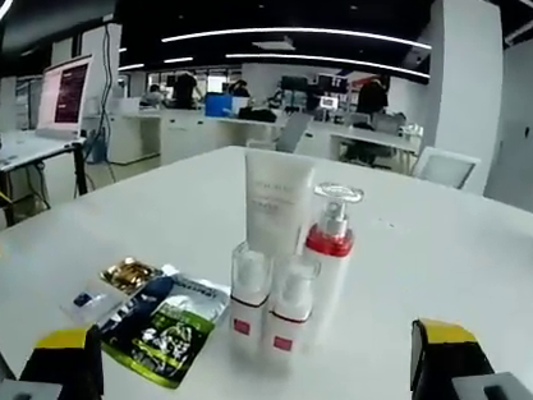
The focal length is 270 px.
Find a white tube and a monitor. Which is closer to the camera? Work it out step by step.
White tube: pixel (278, 178), depth ≈ 21.8 cm
Monitor: pixel (59, 111), depth ≈ 62.3 cm
Depths: 21.8 < 62.3
Answer: white tube
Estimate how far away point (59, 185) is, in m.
1.720
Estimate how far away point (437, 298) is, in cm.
31.7
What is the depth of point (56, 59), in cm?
311.9
